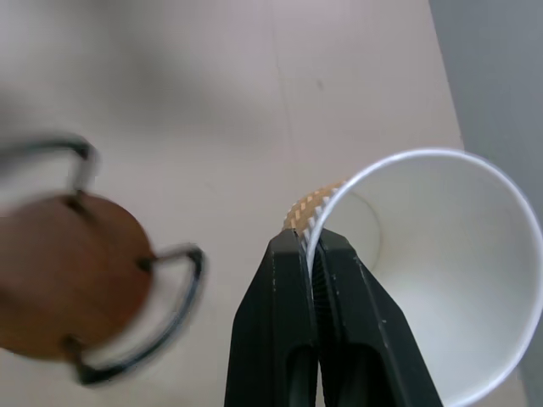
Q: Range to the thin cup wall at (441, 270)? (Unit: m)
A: It's roughly 0.114 m from the lens.
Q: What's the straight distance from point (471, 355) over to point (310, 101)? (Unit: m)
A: Straight line: 0.348 m.
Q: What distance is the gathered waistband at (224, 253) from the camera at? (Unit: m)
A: I can't find the gathered waistband in this picture.
